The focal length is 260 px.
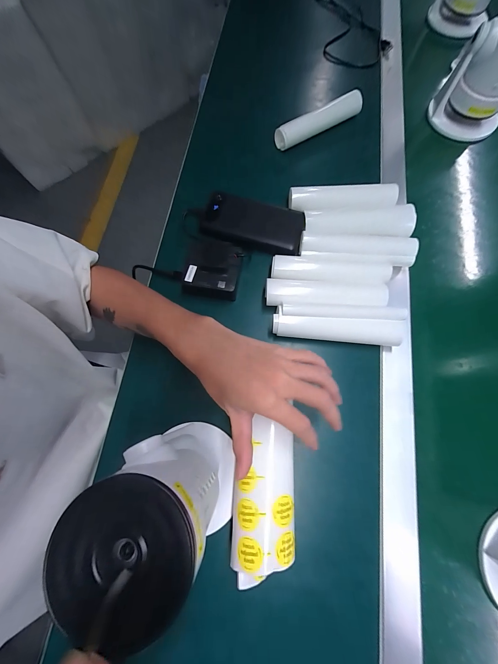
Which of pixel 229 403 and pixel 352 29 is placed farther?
pixel 352 29

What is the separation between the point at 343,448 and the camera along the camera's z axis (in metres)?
0.33

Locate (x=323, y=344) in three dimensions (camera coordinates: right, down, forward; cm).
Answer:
(10.1, 1.7, 34.9)

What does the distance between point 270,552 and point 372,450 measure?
6.54 inches

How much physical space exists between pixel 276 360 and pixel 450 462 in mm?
816

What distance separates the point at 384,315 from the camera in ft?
1.07

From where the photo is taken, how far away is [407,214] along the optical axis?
0.36 metres

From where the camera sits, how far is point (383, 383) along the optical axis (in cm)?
33.7

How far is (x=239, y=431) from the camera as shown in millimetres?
231

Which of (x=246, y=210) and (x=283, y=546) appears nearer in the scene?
(x=283, y=546)

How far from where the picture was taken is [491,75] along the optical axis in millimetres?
340

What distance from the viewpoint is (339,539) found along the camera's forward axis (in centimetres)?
30.3

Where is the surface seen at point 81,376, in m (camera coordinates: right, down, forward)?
(-0.200, 0.053, 0.308)

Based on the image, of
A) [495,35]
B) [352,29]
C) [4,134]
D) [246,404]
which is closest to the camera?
[246,404]

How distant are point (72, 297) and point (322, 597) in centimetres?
42.3

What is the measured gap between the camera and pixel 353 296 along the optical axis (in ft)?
1.12

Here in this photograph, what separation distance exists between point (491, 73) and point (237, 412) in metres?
0.54

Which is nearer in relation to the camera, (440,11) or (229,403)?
(229,403)

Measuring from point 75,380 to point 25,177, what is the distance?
141.1 centimetres

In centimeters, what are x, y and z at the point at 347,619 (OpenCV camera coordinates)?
(10.8, 31.4, 28.1)

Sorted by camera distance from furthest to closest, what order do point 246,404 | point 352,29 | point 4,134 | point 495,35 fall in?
point 4,134 > point 352,29 > point 495,35 > point 246,404

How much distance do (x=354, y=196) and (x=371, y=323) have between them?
0.627ft

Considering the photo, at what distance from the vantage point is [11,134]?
103.8 centimetres
